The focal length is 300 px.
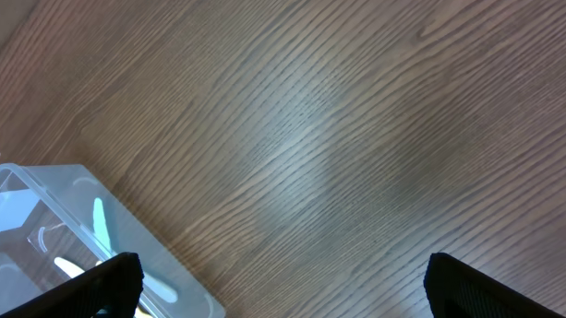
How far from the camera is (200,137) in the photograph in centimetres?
37.8

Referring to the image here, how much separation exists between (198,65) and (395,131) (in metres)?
0.25

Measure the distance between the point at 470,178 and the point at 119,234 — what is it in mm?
430

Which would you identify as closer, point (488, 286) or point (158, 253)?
point (488, 286)

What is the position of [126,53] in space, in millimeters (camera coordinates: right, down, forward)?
(-206, -138, 388)

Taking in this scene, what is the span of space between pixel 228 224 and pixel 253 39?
23.0cm

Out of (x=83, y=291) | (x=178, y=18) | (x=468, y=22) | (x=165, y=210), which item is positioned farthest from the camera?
(x=165, y=210)

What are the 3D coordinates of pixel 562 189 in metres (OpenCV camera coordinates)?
(0.285, 0.031, 0.306)

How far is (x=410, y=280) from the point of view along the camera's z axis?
34.4 centimetres

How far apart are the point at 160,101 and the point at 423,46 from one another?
1.045 ft

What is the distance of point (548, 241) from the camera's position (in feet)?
1.03

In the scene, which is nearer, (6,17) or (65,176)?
(65,176)

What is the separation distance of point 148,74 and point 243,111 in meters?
0.14

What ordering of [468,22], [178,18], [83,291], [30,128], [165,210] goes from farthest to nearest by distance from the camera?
[30,128]
[165,210]
[178,18]
[468,22]
[83,291]

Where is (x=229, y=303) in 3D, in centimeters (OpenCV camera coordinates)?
(-7.1, 19.1, 39.2)

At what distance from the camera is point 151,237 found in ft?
1.33

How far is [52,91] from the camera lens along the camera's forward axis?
0.42m

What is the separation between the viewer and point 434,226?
33.4cm

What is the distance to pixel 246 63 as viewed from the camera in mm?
358

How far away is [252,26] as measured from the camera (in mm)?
352

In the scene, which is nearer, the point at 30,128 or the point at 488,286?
the point at 488,286

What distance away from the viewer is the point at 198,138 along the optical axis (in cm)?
37.9
